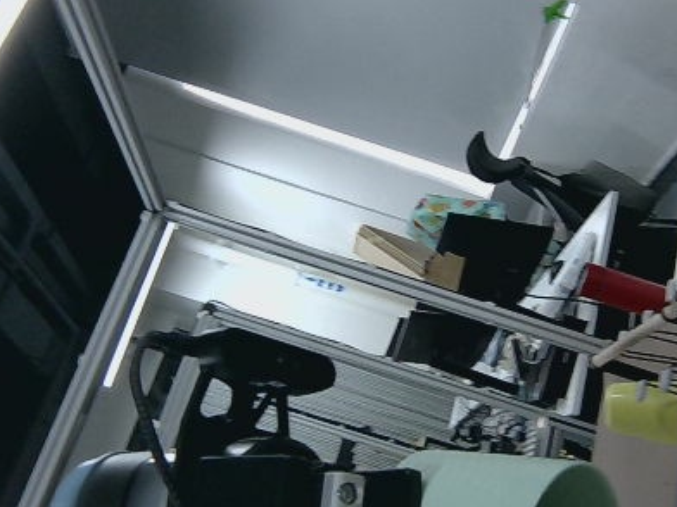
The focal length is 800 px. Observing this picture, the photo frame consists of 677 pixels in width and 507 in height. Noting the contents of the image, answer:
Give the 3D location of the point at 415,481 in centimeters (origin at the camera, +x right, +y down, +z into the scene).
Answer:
(3.0, 9.1, 31.2)

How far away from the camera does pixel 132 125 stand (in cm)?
122.3

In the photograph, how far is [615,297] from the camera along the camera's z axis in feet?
4.500

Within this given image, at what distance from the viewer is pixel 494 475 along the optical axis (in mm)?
289

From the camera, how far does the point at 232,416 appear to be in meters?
0.464

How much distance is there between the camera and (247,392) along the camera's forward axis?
0.463 m

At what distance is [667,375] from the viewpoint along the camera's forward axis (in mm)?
810

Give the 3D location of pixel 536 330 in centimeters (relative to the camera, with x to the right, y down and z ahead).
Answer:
(37.7, 14.7, 149.2)

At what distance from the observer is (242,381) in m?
0.452

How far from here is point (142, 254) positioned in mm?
1531

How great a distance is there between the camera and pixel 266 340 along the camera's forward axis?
1.481ft

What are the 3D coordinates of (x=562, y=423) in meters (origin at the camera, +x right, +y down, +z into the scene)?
(0.576, 0.439, 2.002)
